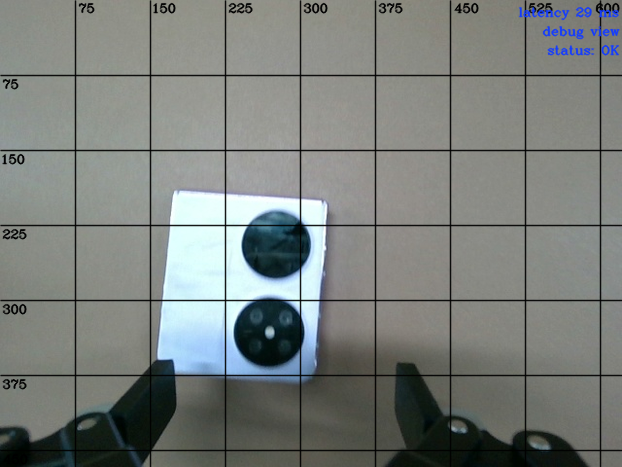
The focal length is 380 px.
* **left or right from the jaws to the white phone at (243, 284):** left
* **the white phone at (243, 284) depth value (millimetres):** 177
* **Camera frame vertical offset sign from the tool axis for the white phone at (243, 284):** up
